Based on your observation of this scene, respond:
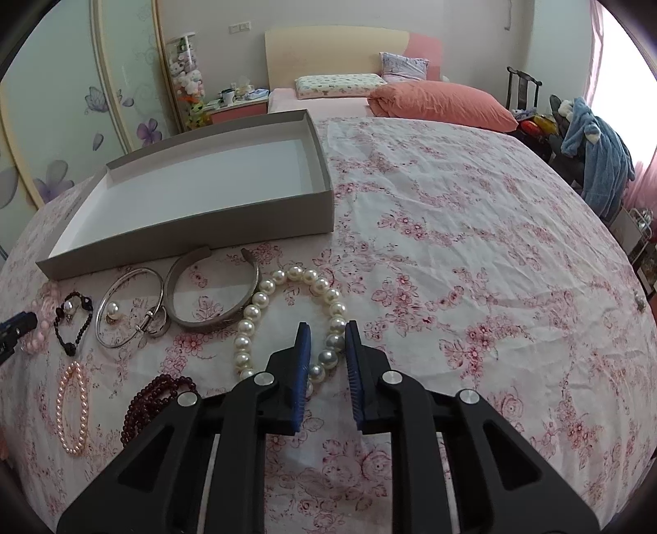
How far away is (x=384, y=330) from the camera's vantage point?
129mm

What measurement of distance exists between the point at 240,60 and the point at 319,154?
214.6 cm

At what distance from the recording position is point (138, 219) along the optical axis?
0.667 feet

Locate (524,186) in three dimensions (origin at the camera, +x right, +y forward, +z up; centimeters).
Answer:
(24.1, 23.0, 9.8)

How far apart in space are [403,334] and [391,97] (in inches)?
45.02

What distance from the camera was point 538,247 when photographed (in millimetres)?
166

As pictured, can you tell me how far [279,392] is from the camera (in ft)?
0.24

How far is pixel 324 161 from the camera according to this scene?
0.591 ft

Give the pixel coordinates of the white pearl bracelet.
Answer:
(262,299)

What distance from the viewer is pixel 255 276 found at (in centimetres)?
14.9

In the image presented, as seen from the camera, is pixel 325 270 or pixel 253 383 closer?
pixel 253 383

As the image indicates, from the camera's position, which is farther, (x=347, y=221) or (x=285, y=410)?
(x=347, y=221)

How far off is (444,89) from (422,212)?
1175 millimetres

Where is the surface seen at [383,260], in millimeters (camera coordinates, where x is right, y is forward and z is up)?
(35, 160, 4)

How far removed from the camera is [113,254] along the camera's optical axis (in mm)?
149

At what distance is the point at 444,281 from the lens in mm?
148

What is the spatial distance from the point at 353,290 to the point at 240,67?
2265mm

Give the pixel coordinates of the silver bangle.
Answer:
[122,316]

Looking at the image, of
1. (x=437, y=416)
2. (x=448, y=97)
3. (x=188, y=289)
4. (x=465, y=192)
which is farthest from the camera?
(x=448, y=97)
